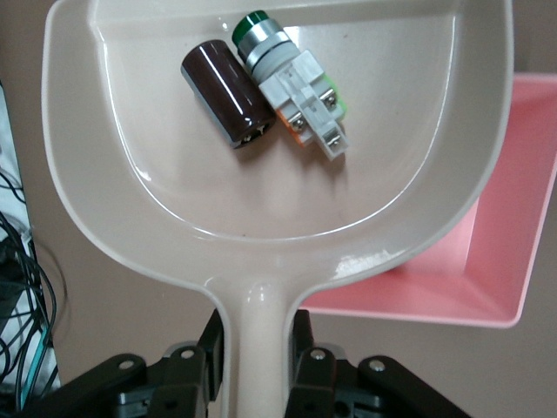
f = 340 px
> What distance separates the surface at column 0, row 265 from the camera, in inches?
Around 18.4 inches.
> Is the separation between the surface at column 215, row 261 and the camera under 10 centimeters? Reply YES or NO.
NO.
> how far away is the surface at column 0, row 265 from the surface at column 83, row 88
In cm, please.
Around 41.3 centimeters.
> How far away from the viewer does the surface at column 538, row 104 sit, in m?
Around 0.313 meters.
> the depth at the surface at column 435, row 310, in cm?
Around 36.4 centimeters.
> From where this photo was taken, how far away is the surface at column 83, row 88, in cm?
Around 19.8 centimeters.
